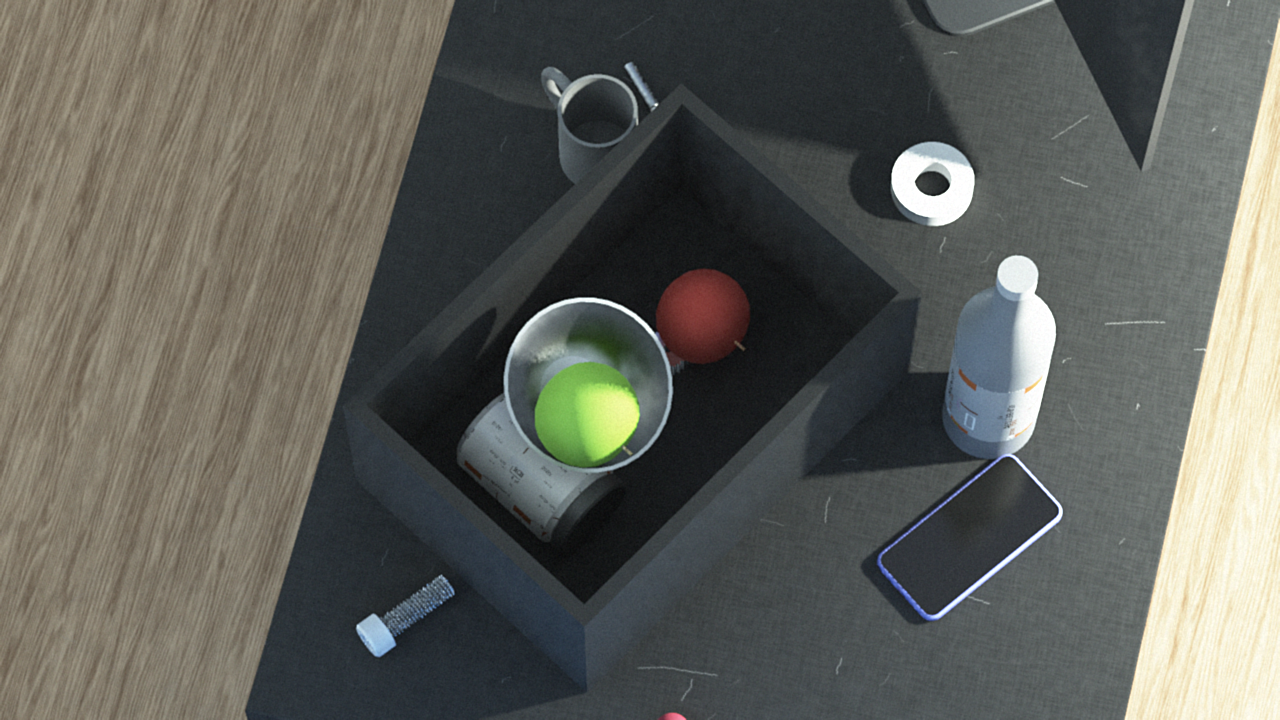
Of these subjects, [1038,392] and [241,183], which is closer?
[1038,392]

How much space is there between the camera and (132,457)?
14.163ft

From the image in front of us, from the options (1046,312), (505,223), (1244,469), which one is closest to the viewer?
(1046,312)

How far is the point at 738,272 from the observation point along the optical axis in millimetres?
3671

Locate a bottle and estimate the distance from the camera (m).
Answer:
(999, 364), 3.433 m

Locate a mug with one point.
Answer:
[589, 118]

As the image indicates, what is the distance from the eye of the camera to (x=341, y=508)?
3.600 metres

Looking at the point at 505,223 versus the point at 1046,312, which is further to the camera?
the point at 505,223

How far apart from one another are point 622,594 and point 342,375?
0.994 meters

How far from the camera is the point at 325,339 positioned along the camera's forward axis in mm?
4361

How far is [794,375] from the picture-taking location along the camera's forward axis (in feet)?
11.936

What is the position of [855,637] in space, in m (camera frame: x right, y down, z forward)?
(0.172, 0.222, 3.560)

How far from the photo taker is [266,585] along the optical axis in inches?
168.08

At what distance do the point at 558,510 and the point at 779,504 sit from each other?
0.640 feet

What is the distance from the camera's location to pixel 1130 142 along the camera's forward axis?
11.860 ft

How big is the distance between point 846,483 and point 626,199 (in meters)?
0.291

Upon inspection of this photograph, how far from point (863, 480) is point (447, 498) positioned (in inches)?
14.87

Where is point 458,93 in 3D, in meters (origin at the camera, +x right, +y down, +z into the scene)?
(-0.152, -0.223, 3.734)

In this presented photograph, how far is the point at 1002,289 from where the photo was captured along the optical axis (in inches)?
131.94
